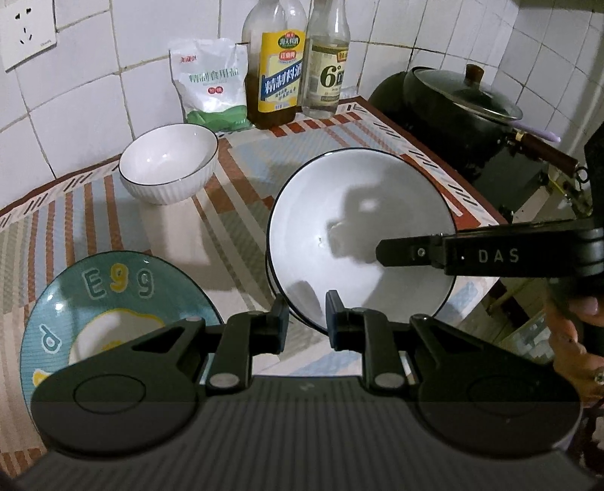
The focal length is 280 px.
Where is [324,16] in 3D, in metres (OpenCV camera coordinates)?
(0.030, -0.339, 0.346)

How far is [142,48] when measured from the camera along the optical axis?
0.272 m

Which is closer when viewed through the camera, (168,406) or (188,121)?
(168,406)

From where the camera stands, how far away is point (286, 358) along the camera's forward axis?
8.69 inches

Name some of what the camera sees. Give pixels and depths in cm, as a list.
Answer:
- teal egg-print plate [110, 302]: 20.1 cm
- salt bag [211, 83]: 35.2 cm
- cooking wine bottle [278, 72]: 35.8 cm
- smaller ribbed white bowl [168, 162]: 32.3 cm
- vinegar bottle [327, 68]: 39.4 cm
- black lidded pot [461, 102]: 40.3 cm

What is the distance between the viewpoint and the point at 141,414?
4.4 cm

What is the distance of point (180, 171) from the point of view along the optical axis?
1.081ft

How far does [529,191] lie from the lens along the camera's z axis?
61.0 centimetres

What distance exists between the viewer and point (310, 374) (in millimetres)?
215

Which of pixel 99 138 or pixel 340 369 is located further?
pixel 99 138

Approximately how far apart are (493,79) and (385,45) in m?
0.705

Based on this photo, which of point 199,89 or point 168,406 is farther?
point 199,89

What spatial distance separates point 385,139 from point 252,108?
0.231 meters

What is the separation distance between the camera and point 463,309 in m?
0.269

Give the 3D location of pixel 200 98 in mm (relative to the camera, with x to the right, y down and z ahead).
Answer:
(-149, -193, 350)

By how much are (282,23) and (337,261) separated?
1.079 feet

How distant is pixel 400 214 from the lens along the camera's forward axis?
18.2cm

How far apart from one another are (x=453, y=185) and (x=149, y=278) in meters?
0.437
